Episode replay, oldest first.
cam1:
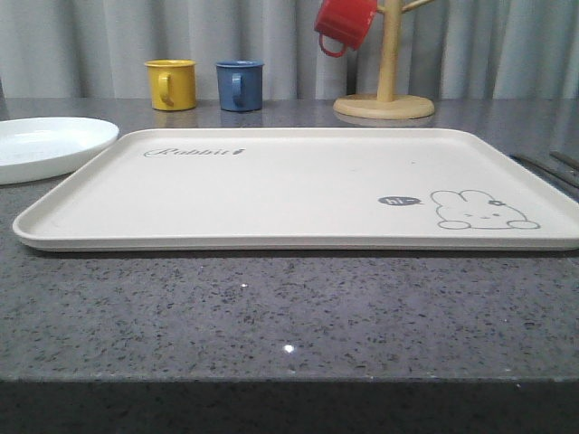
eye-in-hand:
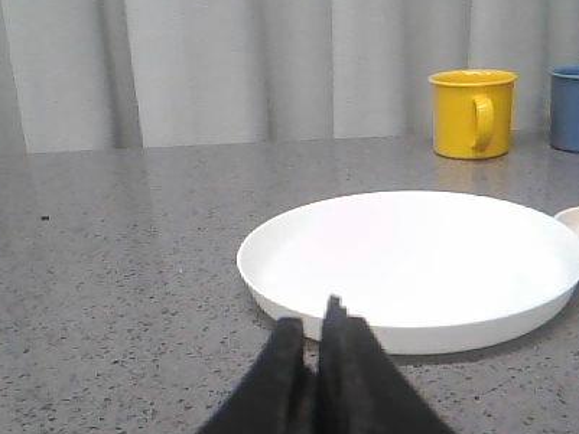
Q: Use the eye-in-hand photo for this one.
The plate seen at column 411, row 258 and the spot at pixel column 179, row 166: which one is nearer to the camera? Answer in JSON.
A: {"answer": "plate seen at column 411, row 258"}
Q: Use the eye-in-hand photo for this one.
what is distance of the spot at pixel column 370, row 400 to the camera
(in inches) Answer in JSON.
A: {"answer_in": 3.5}
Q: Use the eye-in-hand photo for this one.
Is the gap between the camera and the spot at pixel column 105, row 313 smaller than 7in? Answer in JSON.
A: {"answer": false}
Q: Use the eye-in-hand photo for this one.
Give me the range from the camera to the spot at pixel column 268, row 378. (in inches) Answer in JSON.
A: {"answer_in": 3.9}
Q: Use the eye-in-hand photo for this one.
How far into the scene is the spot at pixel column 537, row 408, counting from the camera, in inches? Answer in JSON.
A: {"answer_in": 10.7}
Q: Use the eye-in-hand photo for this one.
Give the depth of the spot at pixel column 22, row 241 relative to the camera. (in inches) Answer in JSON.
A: {"answer_in": 19.6}
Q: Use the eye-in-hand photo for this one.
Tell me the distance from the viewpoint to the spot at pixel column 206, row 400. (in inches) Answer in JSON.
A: {"answer_in": 11.6}
